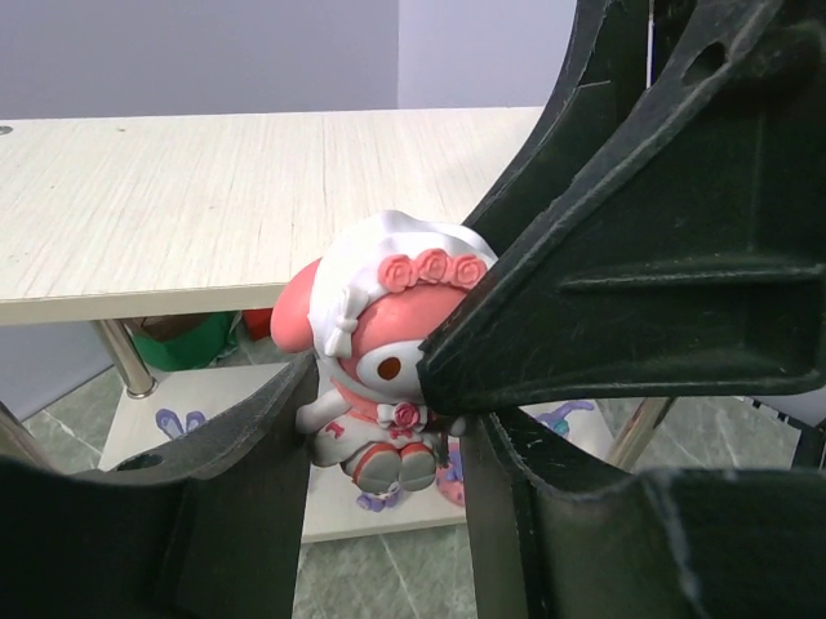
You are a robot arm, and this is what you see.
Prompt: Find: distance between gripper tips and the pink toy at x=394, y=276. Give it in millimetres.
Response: 57 millimetres

